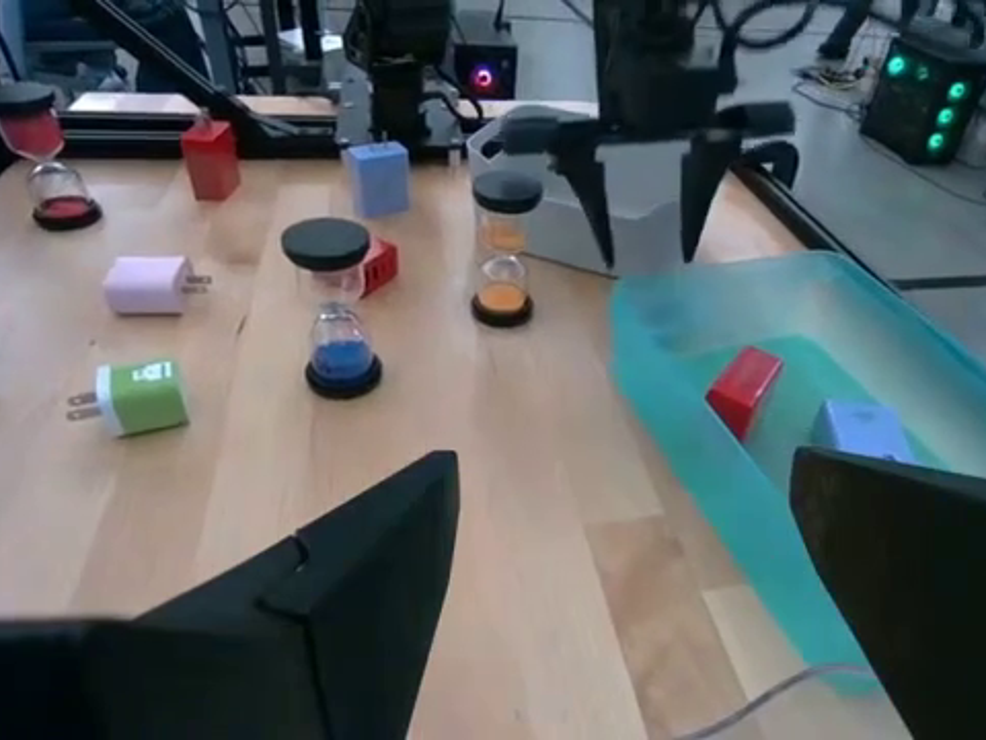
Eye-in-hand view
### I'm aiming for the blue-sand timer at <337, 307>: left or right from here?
left

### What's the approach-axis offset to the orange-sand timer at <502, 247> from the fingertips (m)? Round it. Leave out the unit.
0.35

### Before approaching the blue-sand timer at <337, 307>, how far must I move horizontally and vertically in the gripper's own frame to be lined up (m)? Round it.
left 0.15 / down 0.05

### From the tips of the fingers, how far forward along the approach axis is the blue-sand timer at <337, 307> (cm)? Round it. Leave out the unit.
28

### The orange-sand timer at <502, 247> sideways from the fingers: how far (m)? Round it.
left 0.06

